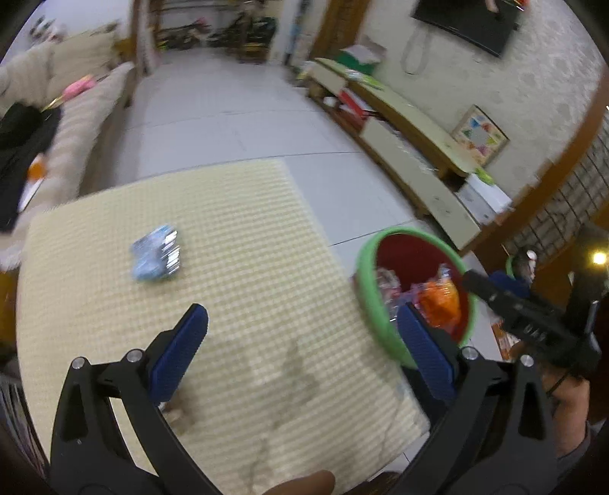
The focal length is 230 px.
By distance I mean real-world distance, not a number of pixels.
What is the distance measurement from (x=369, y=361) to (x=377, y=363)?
0.01 m

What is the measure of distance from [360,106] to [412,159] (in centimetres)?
51.1

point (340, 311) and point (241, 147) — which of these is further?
point (241, 147)

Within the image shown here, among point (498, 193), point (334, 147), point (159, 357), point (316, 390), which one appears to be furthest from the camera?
point (334, 147)

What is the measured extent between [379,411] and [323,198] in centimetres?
95.0

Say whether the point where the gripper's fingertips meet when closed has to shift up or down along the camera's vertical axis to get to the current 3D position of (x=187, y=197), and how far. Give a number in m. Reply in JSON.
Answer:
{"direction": "up", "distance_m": 0.098}

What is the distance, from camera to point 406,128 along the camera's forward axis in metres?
1.11

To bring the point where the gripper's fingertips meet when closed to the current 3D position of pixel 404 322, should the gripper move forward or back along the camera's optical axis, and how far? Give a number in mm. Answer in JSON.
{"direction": "back", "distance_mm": 28}

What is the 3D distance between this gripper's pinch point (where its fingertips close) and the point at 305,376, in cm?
15.1

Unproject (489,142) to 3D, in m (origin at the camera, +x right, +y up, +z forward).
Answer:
(1.102, 0.568, 0.967)

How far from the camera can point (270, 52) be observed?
2273mm

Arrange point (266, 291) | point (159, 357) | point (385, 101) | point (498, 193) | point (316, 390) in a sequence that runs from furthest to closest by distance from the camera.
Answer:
point (385, 101) > point (498, 193) > point (266, 291) > point (316, 390) > point (159, 357)

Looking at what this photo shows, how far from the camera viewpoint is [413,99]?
1.34 meters

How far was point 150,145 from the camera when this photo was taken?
101.3 centimetres

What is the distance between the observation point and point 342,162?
1319 mm

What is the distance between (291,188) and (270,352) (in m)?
0.27

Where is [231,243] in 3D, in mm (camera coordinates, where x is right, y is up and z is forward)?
(-94, -6, 302)

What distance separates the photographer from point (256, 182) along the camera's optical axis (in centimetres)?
38.2

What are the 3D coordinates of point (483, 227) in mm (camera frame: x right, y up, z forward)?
(869, 56, 883)

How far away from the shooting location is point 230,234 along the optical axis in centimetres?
31.0

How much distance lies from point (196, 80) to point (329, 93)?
1.28 m

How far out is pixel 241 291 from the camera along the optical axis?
268 millimetres

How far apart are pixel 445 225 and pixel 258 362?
3.850ft

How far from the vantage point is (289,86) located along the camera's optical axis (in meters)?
1.96

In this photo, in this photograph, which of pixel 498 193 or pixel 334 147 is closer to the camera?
pixel 498 193

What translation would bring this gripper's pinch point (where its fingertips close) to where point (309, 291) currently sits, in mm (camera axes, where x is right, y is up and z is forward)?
(8, -31, 161)

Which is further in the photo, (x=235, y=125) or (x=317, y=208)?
(x=235, y=125)
